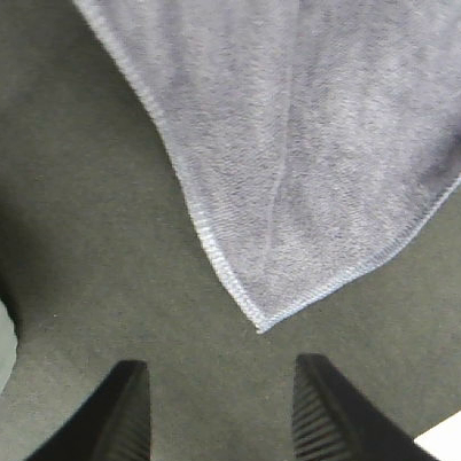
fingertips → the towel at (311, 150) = 14 centimetres
